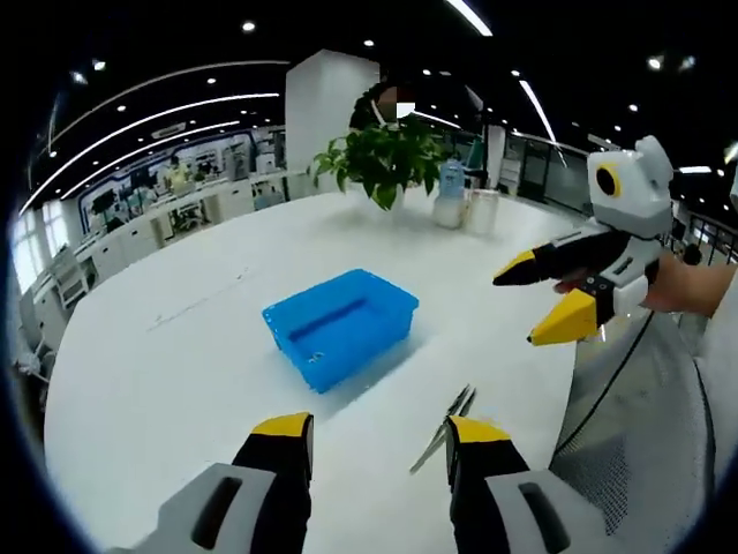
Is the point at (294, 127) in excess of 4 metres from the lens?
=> no
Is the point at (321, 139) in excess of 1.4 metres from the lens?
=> yes
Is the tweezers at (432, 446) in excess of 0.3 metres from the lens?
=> no
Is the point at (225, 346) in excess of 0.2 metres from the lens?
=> yes
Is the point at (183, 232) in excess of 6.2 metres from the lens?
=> no
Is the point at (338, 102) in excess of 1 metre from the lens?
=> yes
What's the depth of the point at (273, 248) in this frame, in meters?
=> 0.57 metres
